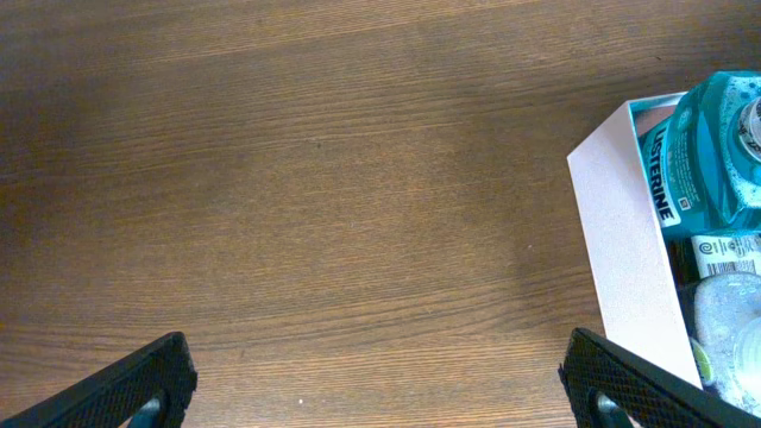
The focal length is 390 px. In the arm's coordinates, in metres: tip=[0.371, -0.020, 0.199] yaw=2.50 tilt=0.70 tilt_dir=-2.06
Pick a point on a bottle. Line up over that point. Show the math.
Bottle: pixel (702, 148)
Going straight down, the gripper lands at: (414, 320)
Offset right in the image ≈ 0.142 m
Offset up in the image ≈ 0.085 m
Image right, in the arm's axes = (cos(yaw), sin(yaw)) = (cos(2.50), sin(2.50)) = (-0.801, 0.598)
Image up, in the arm's axes = (-sin(yaw), cos(yaw)) = (-0.598, -0.801)
Move = offset right × image right + offset up × image up = 0.142 × (-0.801, 0.598) + 0.085 × (-0.598, -0.801) = (-0.165, 0.017) m
Target = tip + move = (0.371, -0.020) + (-0.165, 0.017) = (0.206, -0.003) m
Distance to move = √((-0.165)² + 0.017²) = 0.166 m
Lined up before the move (within 0.02 m)? 0.166 ≥ 0.02, so no
